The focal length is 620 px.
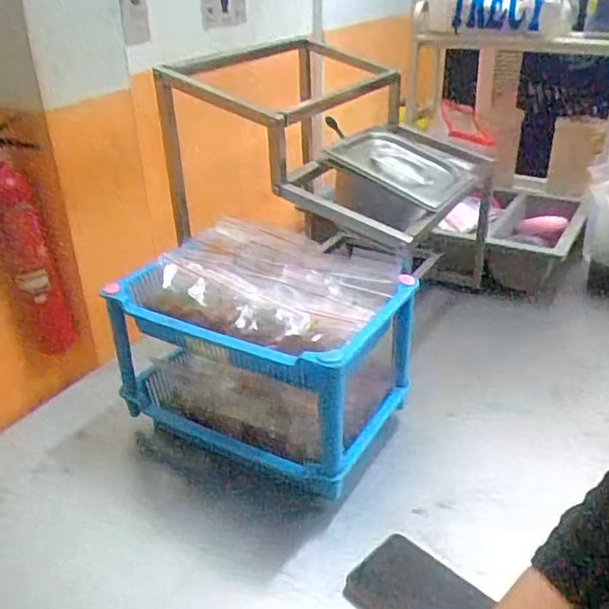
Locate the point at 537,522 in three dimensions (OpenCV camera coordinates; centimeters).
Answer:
(25.1, 23.5, 67.2)

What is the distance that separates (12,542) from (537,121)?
4.027ft

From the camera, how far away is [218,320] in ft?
2.282

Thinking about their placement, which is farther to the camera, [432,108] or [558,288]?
[432,108]

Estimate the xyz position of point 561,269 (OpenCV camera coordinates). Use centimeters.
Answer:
(42.9, -5.8, 104.0)

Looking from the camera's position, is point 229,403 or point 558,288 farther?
point 558,288

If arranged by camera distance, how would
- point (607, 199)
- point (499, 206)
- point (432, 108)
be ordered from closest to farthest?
1. point (607, 199)
2. point (499, 206)
3. point (432, 108)

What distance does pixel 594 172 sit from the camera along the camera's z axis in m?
1.159

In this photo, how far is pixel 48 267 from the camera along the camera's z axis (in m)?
1.785

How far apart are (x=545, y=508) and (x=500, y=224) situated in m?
0.592

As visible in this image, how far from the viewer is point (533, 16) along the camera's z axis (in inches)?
46.79

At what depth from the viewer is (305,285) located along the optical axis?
28.10 inches

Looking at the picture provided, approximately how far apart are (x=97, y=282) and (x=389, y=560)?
1565 millimetres

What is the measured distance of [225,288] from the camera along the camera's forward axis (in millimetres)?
720

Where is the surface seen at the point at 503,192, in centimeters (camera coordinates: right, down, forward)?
(40.4, -22.8, 126.8)

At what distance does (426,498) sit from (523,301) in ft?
1.652

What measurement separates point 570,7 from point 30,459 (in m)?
1.215

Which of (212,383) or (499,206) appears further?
(499,206)

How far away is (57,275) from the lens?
1.805 meters

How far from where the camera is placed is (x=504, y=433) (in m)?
0.763

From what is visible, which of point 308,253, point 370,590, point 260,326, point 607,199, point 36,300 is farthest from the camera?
point 36,300

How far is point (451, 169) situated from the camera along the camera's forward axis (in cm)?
91.3

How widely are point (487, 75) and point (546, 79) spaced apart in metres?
0.122
